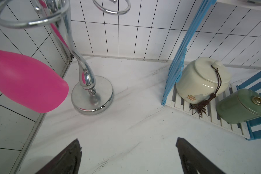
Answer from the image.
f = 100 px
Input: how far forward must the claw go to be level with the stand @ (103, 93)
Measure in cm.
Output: 23.3
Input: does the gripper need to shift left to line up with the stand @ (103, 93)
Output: yes
